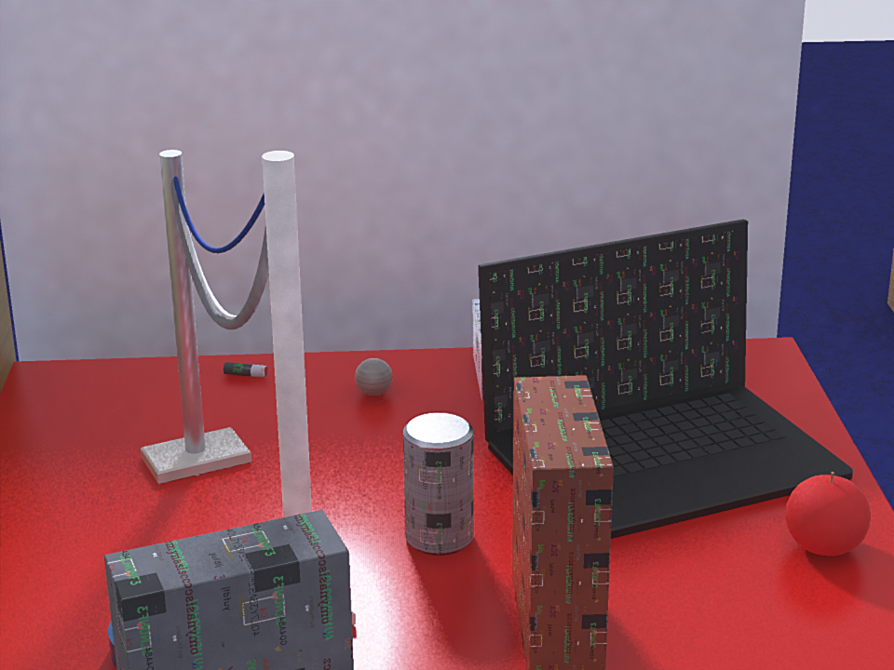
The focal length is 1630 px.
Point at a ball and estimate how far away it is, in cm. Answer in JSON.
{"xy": [373, 377], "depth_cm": 182.4}
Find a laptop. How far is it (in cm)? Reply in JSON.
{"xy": [648, 369], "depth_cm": 178.1}
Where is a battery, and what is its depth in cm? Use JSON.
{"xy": [245, 369], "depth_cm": 189.0}
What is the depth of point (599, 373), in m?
1.757
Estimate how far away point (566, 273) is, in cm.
170.4
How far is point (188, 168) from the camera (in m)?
1.966
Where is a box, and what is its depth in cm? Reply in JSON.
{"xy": [561, 523], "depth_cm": 129.9}
